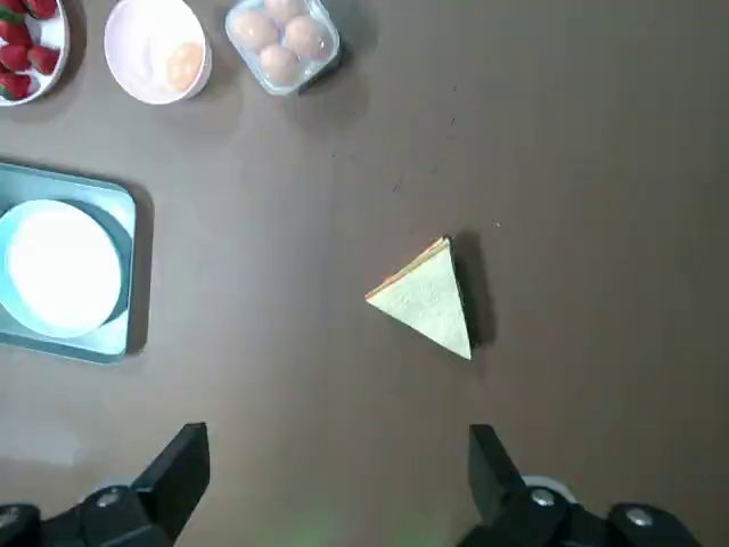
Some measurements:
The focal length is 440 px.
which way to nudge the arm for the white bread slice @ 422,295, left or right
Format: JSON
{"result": "right"}
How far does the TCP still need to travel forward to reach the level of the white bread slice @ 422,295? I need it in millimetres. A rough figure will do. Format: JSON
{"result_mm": 364}
